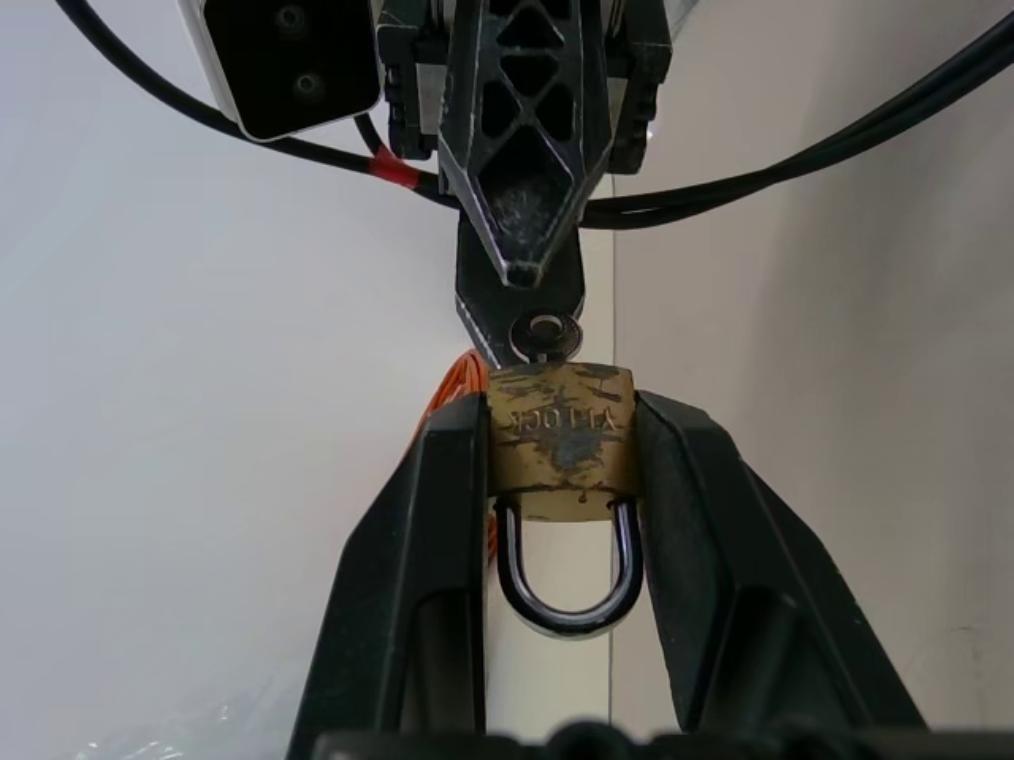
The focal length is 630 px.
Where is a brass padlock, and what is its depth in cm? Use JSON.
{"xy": [564, 436], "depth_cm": 9.2}
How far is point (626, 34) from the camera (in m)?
0.114
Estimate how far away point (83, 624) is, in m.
0.527
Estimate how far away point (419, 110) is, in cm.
14.3
